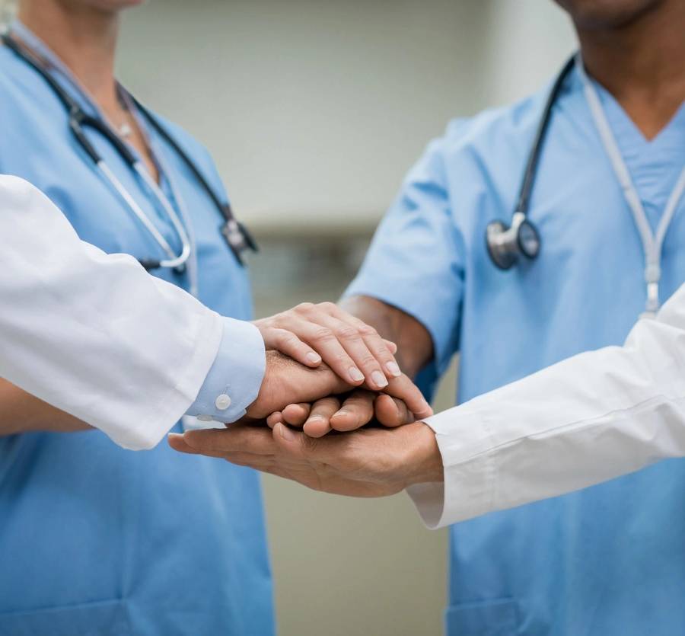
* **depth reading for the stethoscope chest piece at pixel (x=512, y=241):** 1.170 m.
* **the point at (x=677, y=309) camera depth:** 1.036 m.
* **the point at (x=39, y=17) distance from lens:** 1.200 m.
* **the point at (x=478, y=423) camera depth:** 1.023 m.
